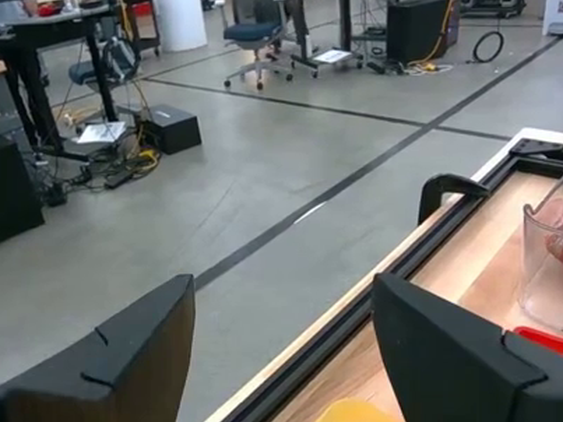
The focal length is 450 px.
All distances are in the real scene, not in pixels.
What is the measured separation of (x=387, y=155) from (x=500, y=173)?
7.056 ft

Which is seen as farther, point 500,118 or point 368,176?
point 500,118

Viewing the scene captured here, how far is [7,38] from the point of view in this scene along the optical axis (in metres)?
2.534

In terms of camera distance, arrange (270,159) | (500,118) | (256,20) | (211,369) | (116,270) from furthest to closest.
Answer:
(256,20) > (500,118) > (270,159) > (116,270) > (211,369)

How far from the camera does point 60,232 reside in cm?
228.5

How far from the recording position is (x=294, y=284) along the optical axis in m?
1.806

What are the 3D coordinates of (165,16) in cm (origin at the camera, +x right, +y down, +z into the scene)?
(-145.8, -243.8, 553.7)

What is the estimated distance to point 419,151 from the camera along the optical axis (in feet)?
9.113

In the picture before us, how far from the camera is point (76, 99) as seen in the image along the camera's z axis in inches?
147.55

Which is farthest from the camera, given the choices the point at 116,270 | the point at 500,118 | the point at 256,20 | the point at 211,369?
the point at 256,20

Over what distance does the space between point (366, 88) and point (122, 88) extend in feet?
6.894

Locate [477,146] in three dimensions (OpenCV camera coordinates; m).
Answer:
(1.161, -0.389, 2.795)

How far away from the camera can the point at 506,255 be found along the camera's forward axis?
52.0 centimetres

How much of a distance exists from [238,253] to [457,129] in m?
1.826

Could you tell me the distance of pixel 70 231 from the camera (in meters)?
2.292

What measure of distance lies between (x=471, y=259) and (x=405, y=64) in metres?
4.243

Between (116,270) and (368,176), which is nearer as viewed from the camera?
(116,270)

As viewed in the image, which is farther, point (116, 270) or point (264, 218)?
point (264, 218)

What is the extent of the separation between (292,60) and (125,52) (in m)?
2.010

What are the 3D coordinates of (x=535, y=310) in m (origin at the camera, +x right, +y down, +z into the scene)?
(0.239, 0.095, 0.445)

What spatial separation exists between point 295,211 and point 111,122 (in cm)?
175.7

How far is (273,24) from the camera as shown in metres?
3.873

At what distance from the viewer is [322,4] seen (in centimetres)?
514.1
